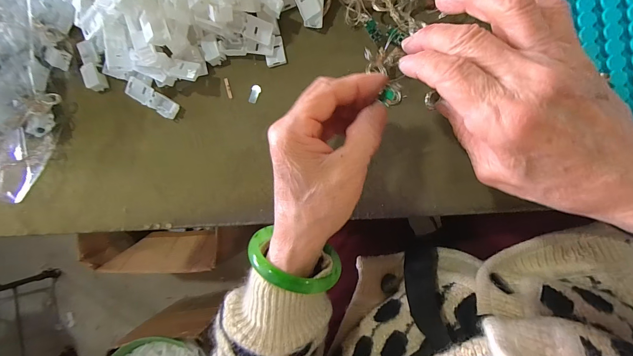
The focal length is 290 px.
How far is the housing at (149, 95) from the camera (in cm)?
30.6
